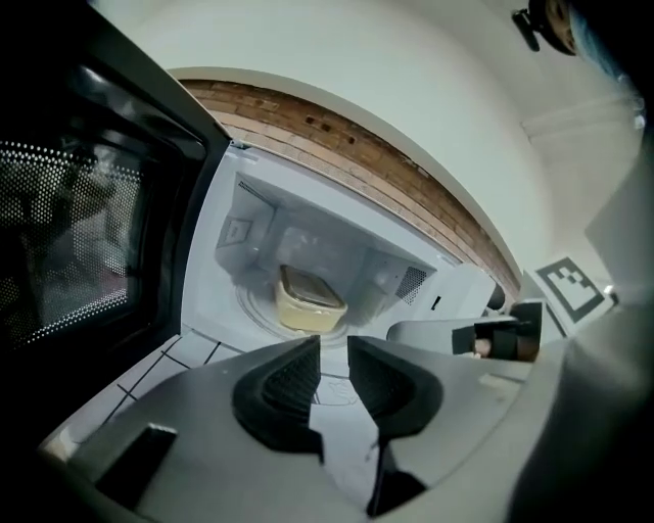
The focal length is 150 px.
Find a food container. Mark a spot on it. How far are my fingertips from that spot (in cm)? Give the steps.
Where the fingertips would meet: at (339, 332), depth ~ 11.0 cm
Food container: at (308, 303), depth ~ 21.3 cm
Ahead = object depth - fingertip depth = 21.3 - 11.0 = 10.3 cm
Right of the fingertips ~ -3.7 cm
Down from the fingertips ~ 0.7 cm
Total distance = sqrt(ahead**2 + right**2 + down**2) = sqrt(10.3**2 + (-3.7)**2 + 0.7**2) = 11.0 cm
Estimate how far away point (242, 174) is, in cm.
13.6
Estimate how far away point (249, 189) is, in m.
0.182
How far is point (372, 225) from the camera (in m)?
0.162
